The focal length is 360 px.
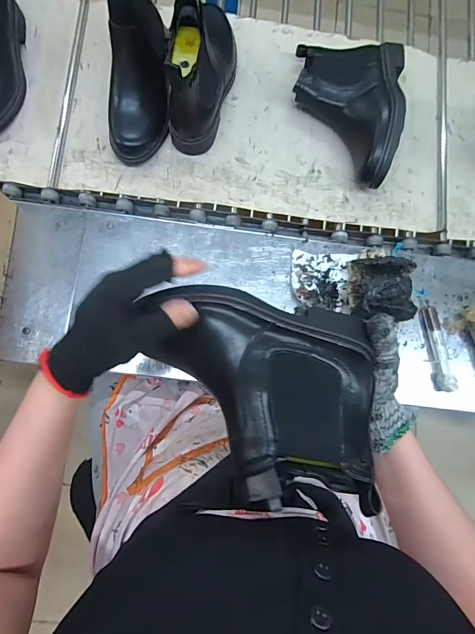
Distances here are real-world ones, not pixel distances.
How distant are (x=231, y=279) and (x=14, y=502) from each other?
35.6cm

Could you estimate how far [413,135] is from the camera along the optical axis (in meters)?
0.609

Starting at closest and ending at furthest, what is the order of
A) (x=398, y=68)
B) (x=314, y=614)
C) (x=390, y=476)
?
(x=314, y=614) < (x=390, y=476) < (x=398, y=68)

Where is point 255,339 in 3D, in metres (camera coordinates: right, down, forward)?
(0.017, 0.020, 0.323)

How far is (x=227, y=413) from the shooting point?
318mm

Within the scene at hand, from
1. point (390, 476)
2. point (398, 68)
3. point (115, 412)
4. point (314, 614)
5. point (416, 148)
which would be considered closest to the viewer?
point (314, 614)

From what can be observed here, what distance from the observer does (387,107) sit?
1.719 feet

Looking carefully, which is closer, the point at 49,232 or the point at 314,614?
the point at 314,614

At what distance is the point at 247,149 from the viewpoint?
1.942 ft

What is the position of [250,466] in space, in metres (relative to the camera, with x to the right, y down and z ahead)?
(0.010, 0.116, 0.277)

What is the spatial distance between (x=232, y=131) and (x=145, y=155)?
151 millimetres

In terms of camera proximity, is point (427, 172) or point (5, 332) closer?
point (5, 332)

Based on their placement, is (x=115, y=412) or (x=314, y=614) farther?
(x=115, y=412)

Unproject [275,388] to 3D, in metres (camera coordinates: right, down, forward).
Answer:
(0.033, 0.061, 0.308)

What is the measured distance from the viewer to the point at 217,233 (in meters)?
0.535

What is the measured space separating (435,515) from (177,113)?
0.561 metres

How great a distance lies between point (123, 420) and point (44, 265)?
247 millimetres

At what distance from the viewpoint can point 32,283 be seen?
50.8cm

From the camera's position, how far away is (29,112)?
0.575 m

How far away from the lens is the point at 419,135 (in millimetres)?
611

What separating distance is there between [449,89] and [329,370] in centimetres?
62.0

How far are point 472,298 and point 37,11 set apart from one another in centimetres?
84.7

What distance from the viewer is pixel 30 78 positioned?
58.1 cm
